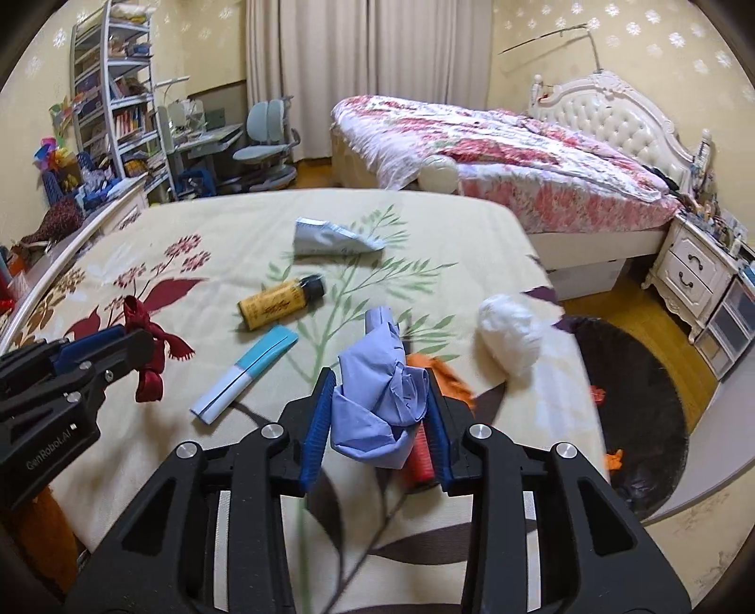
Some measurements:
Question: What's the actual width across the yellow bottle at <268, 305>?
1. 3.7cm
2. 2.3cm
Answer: 2. 2.3cm

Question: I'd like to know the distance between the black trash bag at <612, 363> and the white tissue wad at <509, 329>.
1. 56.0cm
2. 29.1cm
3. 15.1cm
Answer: 2. 29.1cm

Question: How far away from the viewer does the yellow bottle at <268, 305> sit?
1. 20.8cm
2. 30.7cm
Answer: 1. 20.8cm

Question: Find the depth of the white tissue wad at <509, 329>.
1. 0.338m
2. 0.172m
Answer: 2. 0.172m

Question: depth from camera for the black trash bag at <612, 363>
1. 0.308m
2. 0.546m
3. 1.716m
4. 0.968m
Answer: 1. 0.308m

